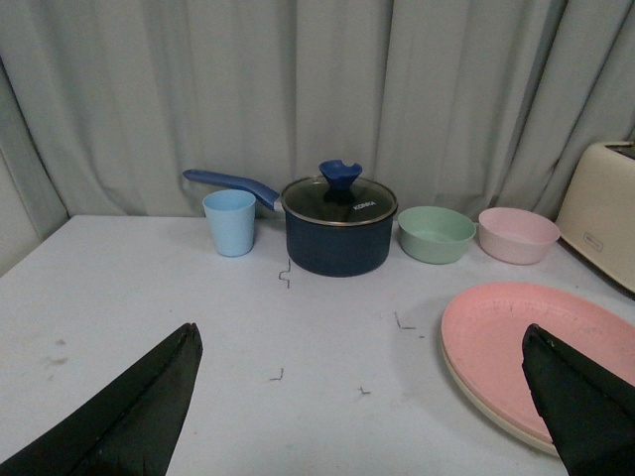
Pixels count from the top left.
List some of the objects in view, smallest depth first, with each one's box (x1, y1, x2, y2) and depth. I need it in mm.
pink plate: [442, 283, 635, 454], 458 mm
dark blue saucepan: [183, 160, 398, 277], 506 mm
light blue cup: [202, 189, 256, 257], 552 mm
beige toaster: [556, 143, 635, 292], 580 mm
gray curtain: [0, 0, 635, 217], 589 mm
green bowl: [398, 206, 476, 264], 662 mm
pink bowl: [478, 207, 561, 265], 665 mm

